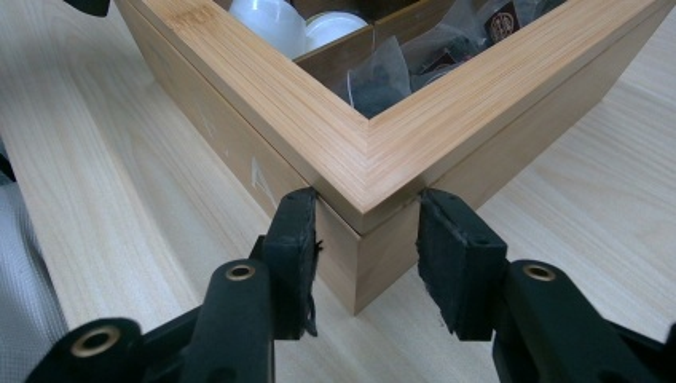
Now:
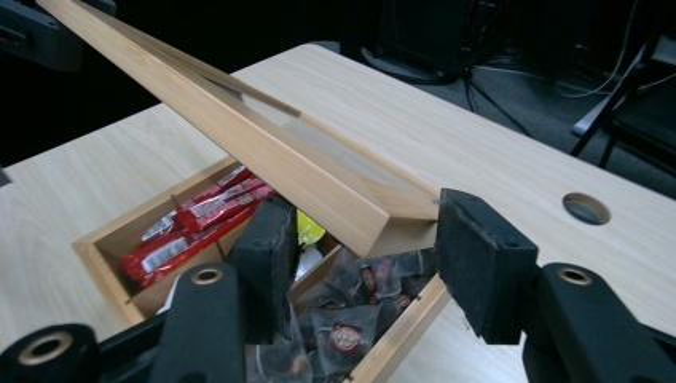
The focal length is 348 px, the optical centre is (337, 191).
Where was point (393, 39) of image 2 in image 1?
out of view
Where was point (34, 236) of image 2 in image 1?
[66, 30]
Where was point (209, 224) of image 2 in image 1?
out of view
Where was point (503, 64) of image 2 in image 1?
out of view
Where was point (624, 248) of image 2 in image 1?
out of view
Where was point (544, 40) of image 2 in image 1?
out of view
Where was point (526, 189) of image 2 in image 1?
out of view
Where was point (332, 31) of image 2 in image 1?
out of view
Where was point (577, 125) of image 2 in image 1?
out of view
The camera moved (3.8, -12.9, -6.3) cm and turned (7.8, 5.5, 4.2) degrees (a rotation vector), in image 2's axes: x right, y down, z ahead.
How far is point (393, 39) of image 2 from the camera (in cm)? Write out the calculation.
In image 1: out of view, so can't triangulate
Depth by eye: about 175.7 cm
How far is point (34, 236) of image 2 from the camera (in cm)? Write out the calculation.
In image 1: (66, 30)
Lens distortion: small
With the camera's turn undone = (66, 30) rotated by (-7.8, -5.5, -4.2) degrees = (14, 95)
Parallax in y = 95 - 236 = -141 px
Pixels from centre = 95 - 191 = -96 px
Depth = (focal length * move down - pixels from centre * move ahead) / parallax = (348 * (-12.9) - (-96) * (-6.3)) / (-141) = (-4489.2 - 604.8) / (-141) = -5094 / (-141) = 36.1 cm
